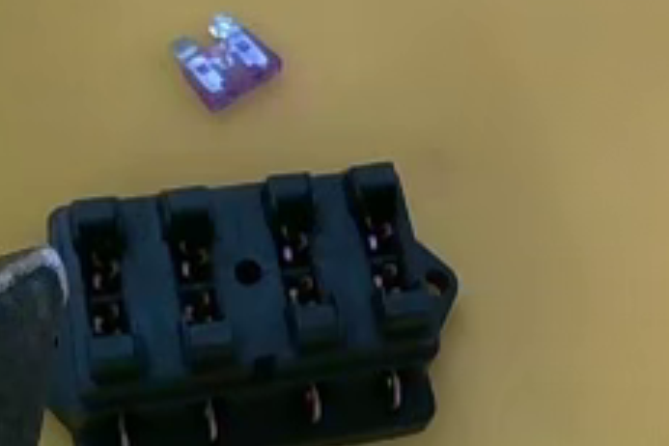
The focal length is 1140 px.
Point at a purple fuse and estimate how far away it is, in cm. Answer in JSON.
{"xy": [236, 65], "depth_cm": 23.8}
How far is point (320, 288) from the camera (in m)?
0.19
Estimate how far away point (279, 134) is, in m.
0.24
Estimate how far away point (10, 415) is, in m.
0.09
